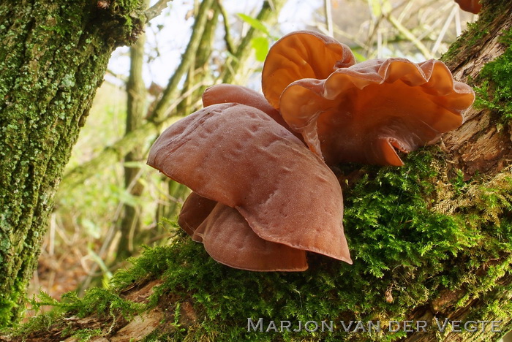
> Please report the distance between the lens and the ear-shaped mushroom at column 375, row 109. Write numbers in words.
One hundred eighty-four millimetres
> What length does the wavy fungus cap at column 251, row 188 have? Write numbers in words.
Sixty-seven millimetres
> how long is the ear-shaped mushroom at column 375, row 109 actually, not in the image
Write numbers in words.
Sixty-two millimetres
